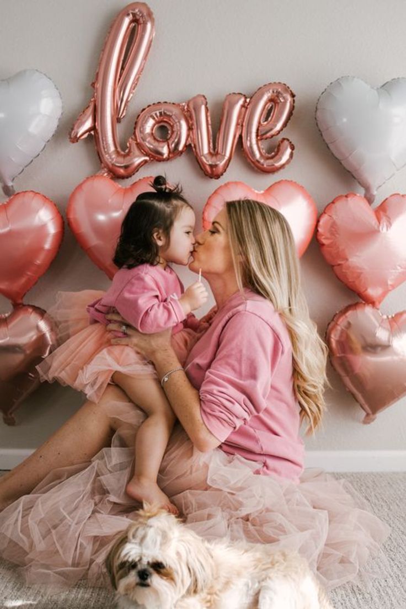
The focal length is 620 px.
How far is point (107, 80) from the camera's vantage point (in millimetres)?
2111

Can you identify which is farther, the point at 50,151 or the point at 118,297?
the point at 50,151

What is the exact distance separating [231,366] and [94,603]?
66 centimetres

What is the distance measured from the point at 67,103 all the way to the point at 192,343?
983 mm

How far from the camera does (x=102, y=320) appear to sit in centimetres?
191

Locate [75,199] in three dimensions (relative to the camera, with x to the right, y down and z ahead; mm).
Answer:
(-432, -355, 2094)

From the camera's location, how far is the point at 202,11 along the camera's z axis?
2188mm

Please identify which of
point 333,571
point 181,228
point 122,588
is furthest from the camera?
point 181,228

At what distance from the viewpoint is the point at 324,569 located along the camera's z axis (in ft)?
5.09

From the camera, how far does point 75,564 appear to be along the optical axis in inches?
60.5

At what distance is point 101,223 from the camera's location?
2082 millimetres

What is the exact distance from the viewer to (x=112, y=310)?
1877 millimetres

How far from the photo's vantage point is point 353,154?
209 cm

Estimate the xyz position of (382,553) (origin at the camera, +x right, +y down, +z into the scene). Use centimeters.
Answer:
(50, 69, 173)

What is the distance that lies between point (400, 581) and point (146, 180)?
1445mm

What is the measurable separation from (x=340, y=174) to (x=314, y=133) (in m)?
0.17

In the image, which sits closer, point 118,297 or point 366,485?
point 118,297

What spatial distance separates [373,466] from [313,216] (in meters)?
1.02

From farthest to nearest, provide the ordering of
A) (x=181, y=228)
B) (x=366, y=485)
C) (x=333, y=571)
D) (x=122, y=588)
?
1. (x=366, y=485)
2. (x=181, y=228)
3. (x=333, y=571)
4. (x=122, y=588)

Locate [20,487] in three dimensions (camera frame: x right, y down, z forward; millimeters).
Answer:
(-518, 518, 1756)

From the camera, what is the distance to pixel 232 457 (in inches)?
66.6

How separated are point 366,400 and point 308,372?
0.60m

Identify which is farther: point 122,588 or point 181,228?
point 181,228
